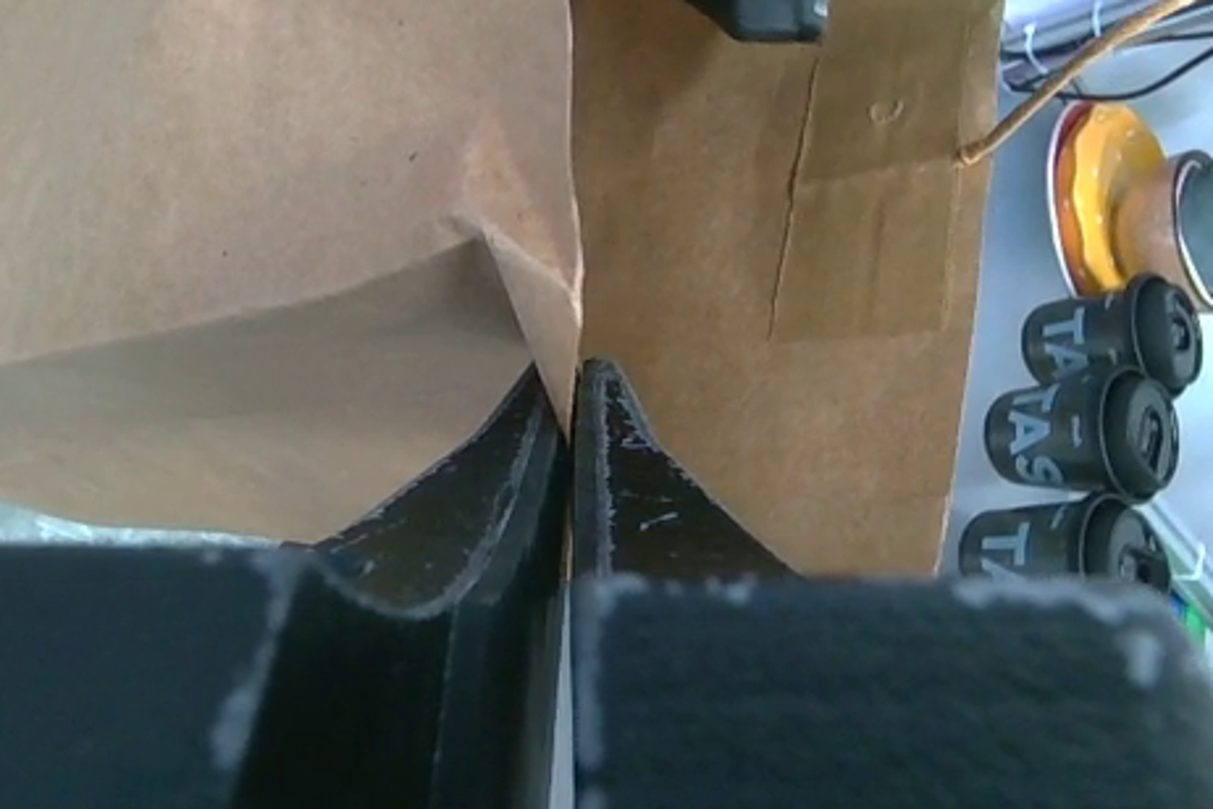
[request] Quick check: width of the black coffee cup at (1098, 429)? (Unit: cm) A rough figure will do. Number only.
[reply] 8
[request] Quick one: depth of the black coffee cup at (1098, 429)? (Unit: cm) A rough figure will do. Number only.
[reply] 65
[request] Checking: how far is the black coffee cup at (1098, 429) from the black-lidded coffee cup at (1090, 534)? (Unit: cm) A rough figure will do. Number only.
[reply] 7
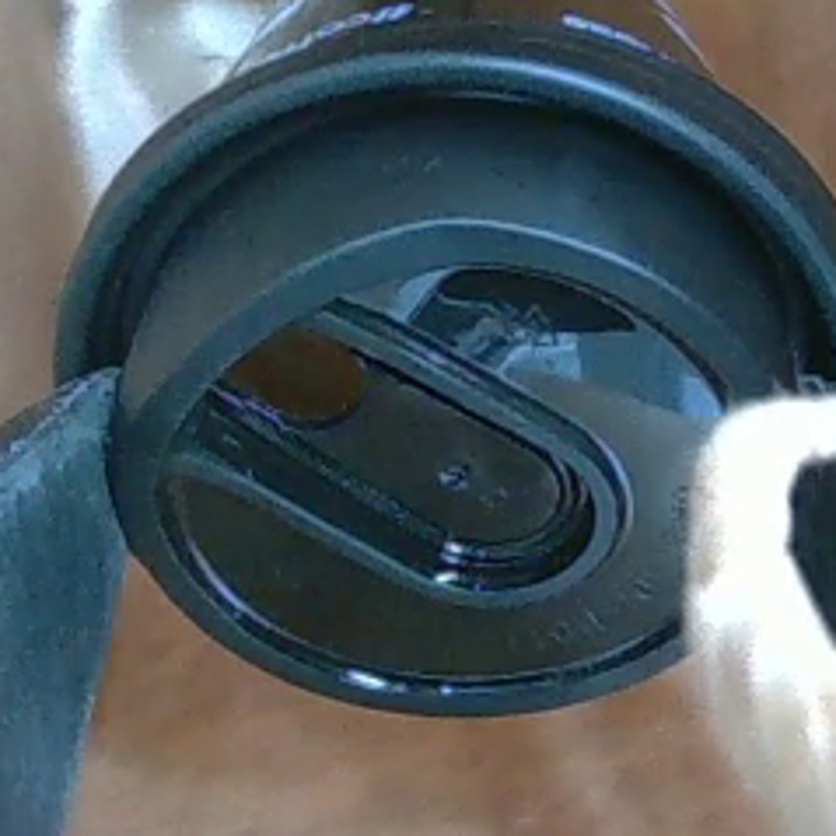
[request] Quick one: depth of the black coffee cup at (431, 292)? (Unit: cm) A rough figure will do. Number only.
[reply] 13
